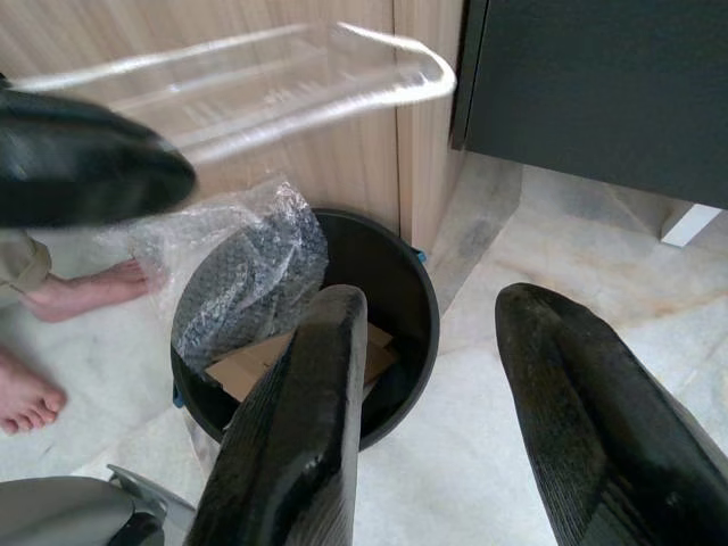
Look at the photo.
Operator: Say whether the surface at (582, 320) sits closer to the lens than the surface at (506, 363) does. (yes/no)
Robot: yes
Operator: How far into the scene is the surface at (495, 408), counting from the camera in inches? Number only.
Robot: 28.1
Operator: how far away is the surface at (47, 146) from the camera in this shot
Give it in inches. Number only.
Robot: 4.4
Operator: Distance of the surface at (506, 363) relative to the surface at (597, 183) in inches? Number only.
Robot: 35.4
